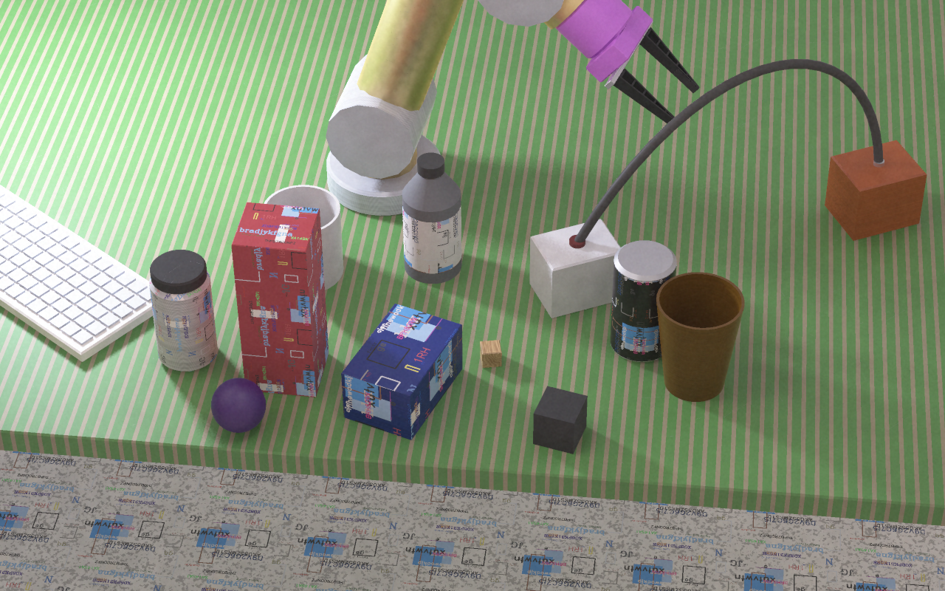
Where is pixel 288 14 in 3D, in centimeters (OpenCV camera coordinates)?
(-23.9, -36.4, 295.4)

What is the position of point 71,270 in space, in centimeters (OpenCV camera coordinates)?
(-44.7, -2.8, 254.2)

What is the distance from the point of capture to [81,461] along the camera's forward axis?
11.972 feet

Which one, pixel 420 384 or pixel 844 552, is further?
pixel 844 552

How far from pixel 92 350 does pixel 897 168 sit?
922 millimetres

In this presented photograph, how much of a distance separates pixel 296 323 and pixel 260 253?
0.10m

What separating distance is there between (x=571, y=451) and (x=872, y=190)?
494mm

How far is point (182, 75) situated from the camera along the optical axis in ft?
9.36

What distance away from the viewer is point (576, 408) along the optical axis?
2.33m

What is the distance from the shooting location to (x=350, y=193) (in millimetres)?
2626

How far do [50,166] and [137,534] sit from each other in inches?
38.14

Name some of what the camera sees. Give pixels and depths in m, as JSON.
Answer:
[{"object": "box", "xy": [281, 298], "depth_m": 2.322}, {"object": "cup", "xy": [698, 332], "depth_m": 2.318}]

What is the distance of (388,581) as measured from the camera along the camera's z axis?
3452 mm

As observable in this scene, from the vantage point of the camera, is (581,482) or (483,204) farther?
(483,204)

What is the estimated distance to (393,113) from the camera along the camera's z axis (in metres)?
2.55

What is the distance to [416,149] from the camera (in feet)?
8.72

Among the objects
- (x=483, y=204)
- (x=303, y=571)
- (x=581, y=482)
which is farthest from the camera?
(x=303, y=571)

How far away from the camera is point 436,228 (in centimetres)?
249.5
